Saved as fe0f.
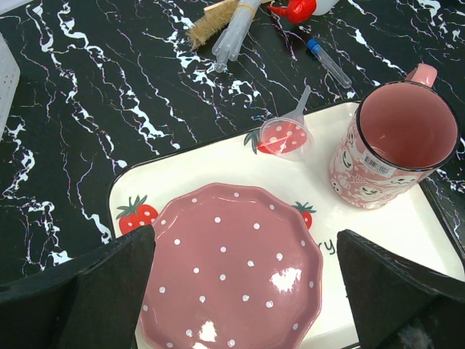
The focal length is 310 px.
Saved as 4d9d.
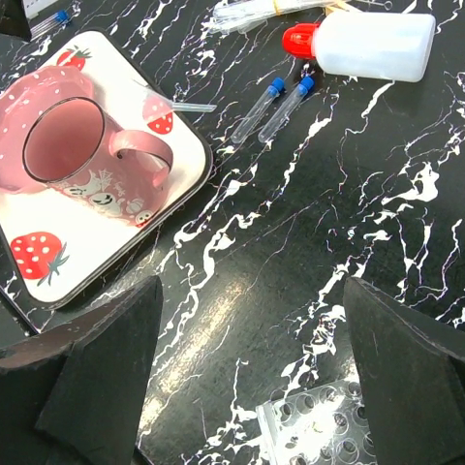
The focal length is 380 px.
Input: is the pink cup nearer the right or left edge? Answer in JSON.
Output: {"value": "left"}
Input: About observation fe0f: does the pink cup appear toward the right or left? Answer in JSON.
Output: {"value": "right"}
